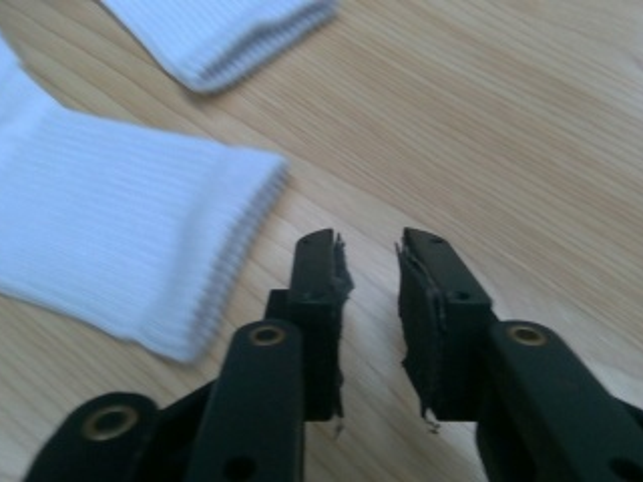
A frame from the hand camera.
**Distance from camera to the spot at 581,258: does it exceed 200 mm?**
no

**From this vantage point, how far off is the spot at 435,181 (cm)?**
14.3 cm

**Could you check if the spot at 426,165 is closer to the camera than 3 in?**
no

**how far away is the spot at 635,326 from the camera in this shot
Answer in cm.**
11.7 cm

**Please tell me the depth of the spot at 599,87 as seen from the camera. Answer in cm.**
14.9 cm

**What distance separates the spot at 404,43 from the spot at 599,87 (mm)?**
71 mm

